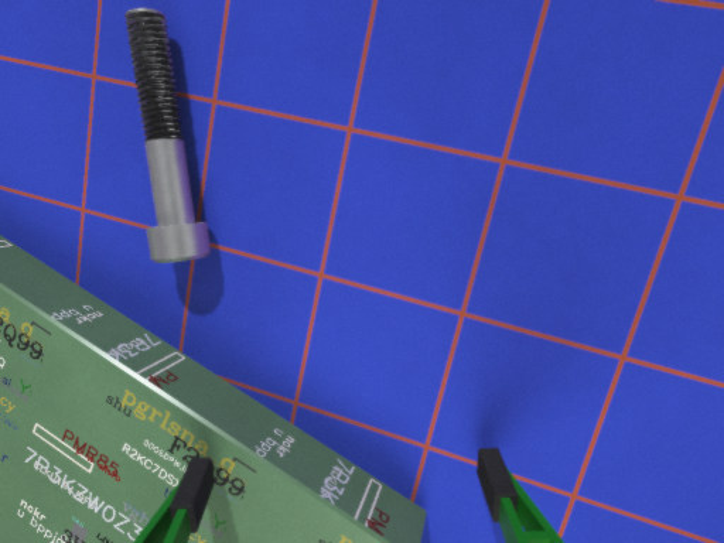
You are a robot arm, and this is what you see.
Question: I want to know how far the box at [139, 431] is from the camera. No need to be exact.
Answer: around 0.13 meters

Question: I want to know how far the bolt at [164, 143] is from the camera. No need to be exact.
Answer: around 0.13 meters

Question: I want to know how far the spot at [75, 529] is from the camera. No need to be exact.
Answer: around 0.14 meters

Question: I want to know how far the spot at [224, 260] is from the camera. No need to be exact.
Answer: around 0.14 meters

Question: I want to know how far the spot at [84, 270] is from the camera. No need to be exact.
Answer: around 0.15 meters

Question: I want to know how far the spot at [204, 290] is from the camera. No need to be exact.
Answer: around 0.14 meters

